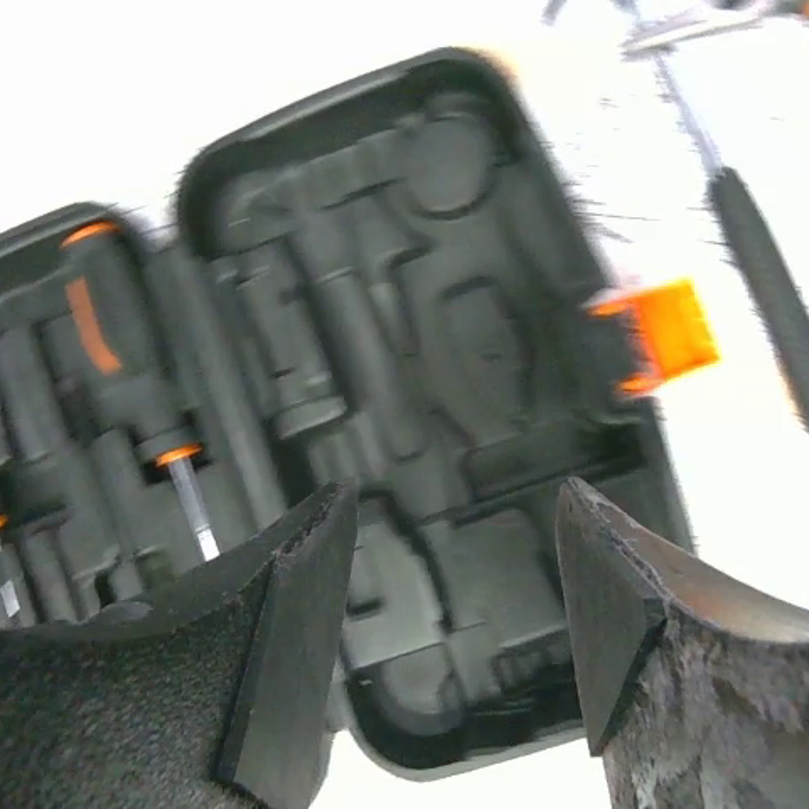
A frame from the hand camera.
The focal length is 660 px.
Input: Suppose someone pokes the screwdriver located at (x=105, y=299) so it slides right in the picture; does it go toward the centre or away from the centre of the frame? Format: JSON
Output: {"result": "toward the centre"}
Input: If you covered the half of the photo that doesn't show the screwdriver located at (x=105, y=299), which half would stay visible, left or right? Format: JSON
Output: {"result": "left"}
